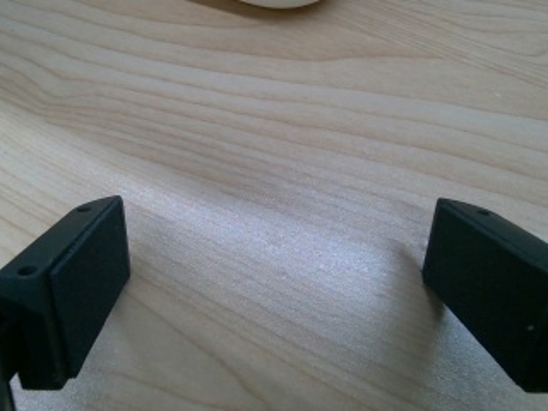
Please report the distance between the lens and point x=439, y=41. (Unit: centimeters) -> Close to 14.6 cm.
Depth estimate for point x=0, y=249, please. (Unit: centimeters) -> Close to 9.7 cm.
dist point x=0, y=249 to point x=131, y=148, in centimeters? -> approx 4.6 cm
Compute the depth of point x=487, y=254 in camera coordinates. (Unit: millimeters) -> I'd say 73 mm.
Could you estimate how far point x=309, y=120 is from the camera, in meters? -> It's 0.124 m away.
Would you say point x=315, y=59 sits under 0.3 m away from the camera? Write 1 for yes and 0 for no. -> 1
